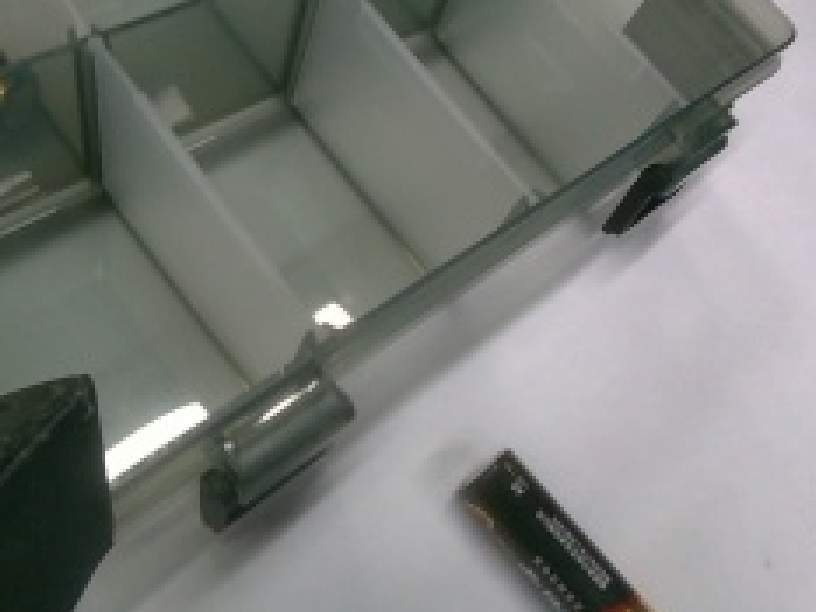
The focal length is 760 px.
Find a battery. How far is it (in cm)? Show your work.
Position in the image: (565, 564)
Endpoints: (543, 592), (595, 546)
Size in pixels = sqrt((595 - 543)^2 + (592 - 546)^2) = 69 px
Real size ≈ 1.3 cm
Distance = focal length * real size / size in pixels = 760 * 1.3 / 69 = 14.3 cm
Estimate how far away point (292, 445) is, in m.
0.12
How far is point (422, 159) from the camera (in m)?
0.15
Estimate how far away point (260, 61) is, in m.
0.16
